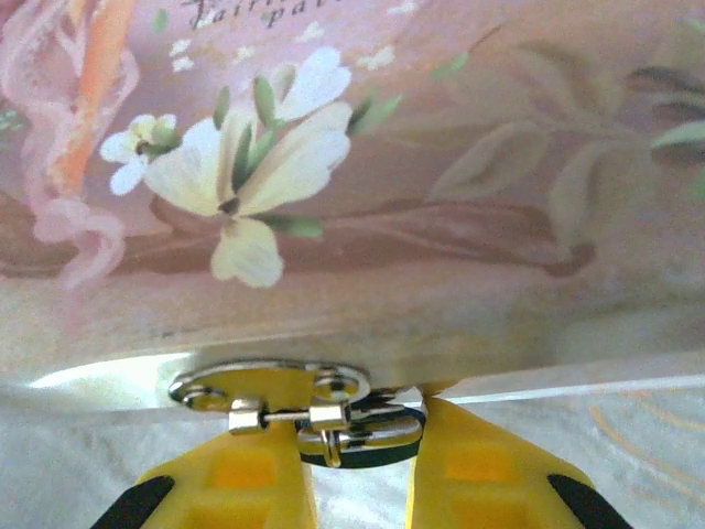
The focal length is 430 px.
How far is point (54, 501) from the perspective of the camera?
233 millimetres

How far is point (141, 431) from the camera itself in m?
0.22

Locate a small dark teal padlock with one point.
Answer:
(362, 454)

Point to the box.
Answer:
(387, 164)

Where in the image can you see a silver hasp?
(270, 387)

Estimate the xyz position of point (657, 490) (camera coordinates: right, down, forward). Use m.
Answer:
(0.104, 0.078, 0.147)

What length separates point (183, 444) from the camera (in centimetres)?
20.9

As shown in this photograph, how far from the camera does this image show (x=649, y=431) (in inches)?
5.88

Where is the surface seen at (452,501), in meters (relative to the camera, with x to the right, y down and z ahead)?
(0.013, 0.033, 0.059)

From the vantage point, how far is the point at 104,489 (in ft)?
0.73

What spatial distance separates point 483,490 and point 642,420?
4.97 inches

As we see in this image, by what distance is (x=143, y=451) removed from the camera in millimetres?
217

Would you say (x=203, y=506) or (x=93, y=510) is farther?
(x=93, y=510)

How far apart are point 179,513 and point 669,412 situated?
162 millimetres

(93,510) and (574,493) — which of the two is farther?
(93,510)

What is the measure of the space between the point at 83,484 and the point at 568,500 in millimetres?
258

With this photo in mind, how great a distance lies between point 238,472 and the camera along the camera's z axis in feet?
0.22

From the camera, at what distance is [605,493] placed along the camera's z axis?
152mm

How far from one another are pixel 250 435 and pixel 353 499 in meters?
0.12

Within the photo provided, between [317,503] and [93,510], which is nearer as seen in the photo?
[317,503]
